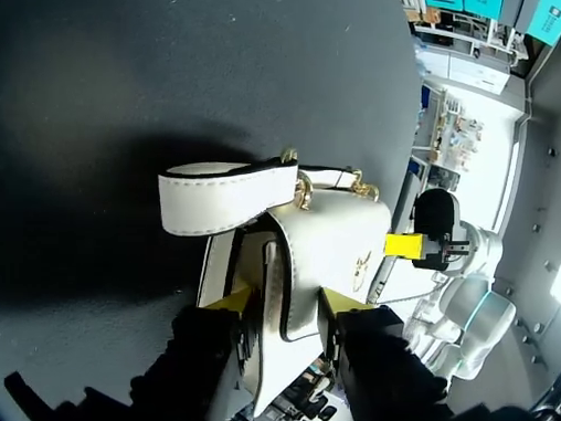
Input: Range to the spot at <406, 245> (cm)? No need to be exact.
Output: 23
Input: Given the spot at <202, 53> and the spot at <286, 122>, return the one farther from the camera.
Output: spot at <286, 122>
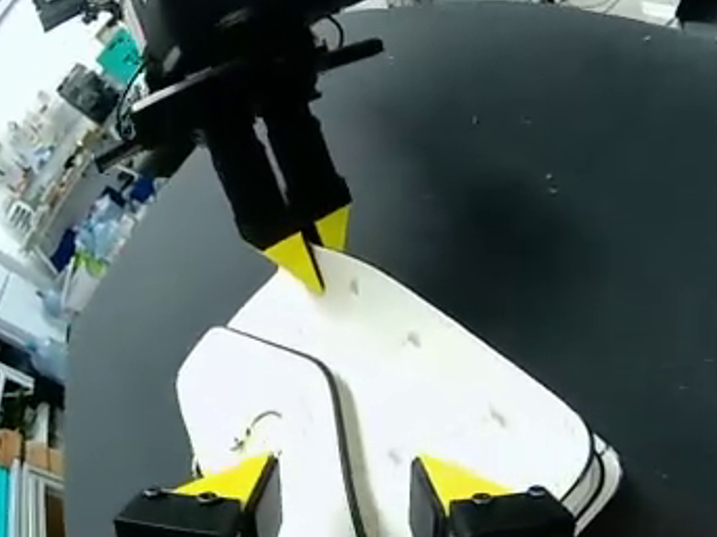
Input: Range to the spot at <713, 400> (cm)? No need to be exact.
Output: 12
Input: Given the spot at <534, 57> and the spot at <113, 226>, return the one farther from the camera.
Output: spot at <113, 226>
